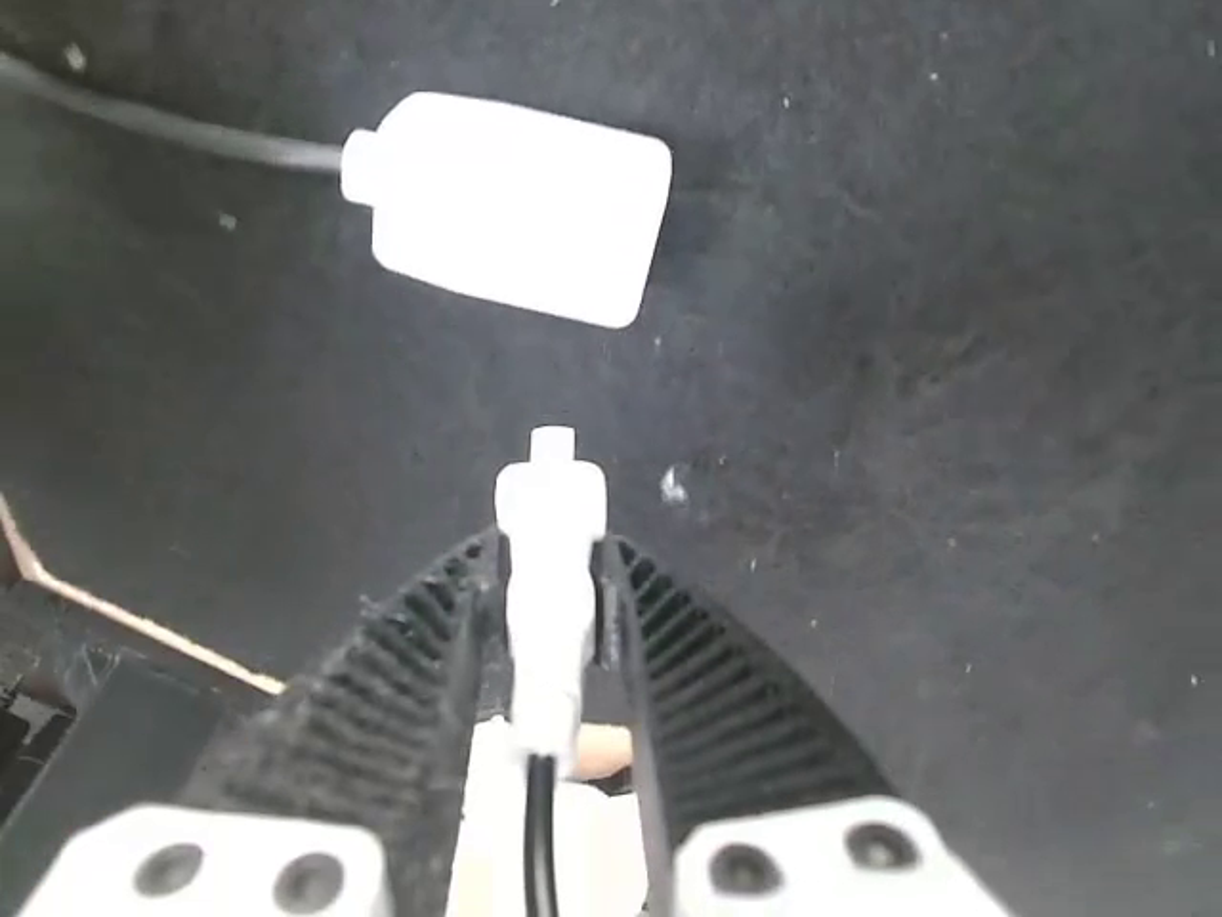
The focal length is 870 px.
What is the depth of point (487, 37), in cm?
14.8
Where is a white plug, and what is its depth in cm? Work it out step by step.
Pixel: (548, 495)
Opposite edges: (506, 600), (594, 600)
Size in the image = 594 - 506 = 88 px
Actual size ≈ 1.3 cm
Depth = focal length × actual size / size in the image = 870 × 1.3 / 88 = 12.9 cm
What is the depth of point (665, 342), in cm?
18.0
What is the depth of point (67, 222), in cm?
17.3
